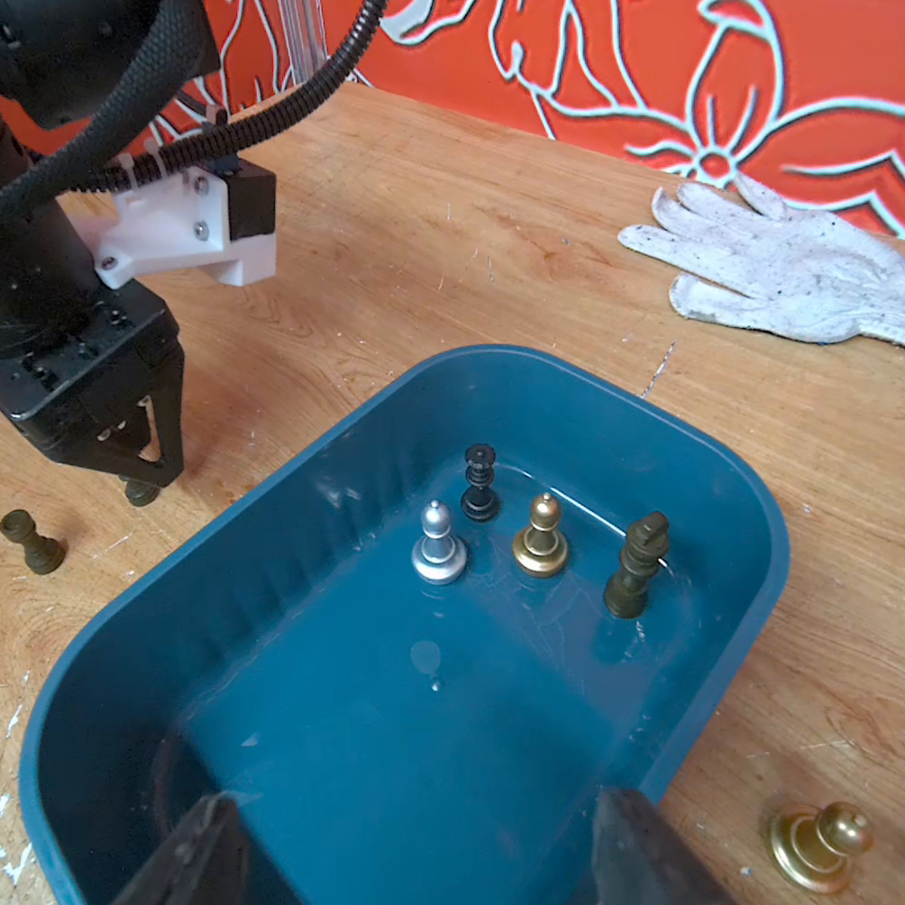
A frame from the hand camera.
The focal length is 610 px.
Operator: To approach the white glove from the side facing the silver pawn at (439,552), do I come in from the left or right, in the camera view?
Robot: Left.
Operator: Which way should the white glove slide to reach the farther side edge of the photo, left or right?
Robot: Left.
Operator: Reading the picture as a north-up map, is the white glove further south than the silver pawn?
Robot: No.
